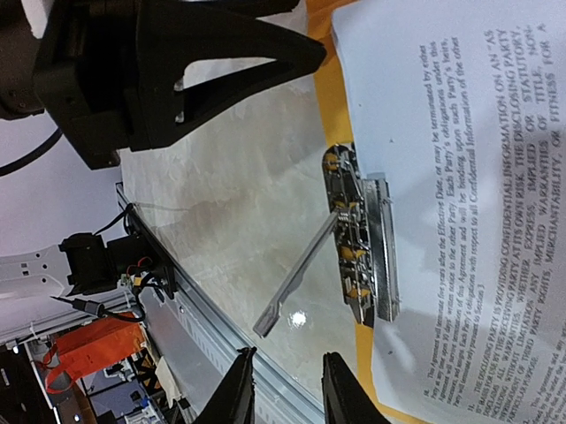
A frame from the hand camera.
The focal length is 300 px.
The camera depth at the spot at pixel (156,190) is 0.37 m.
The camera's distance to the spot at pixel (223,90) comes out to 0.12 m.
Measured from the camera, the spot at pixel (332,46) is 0.12 m away.
